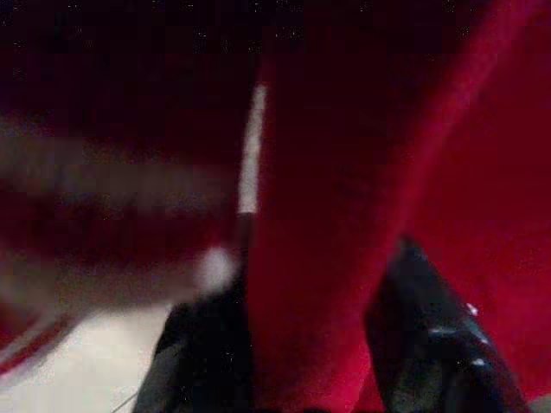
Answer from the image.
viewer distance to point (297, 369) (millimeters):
62
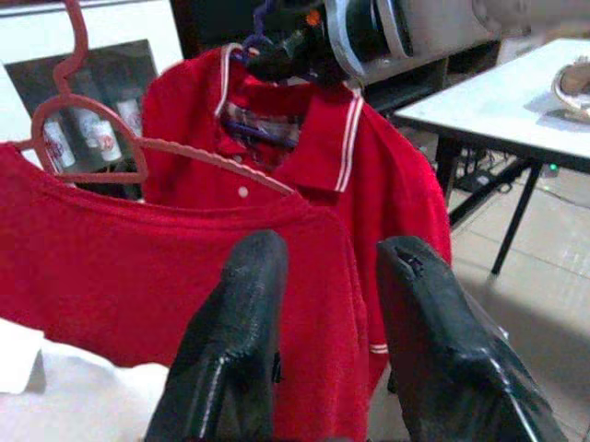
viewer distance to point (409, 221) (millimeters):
301
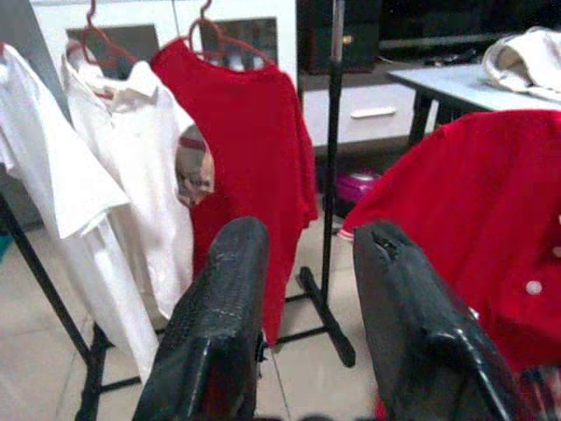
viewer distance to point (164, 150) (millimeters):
657
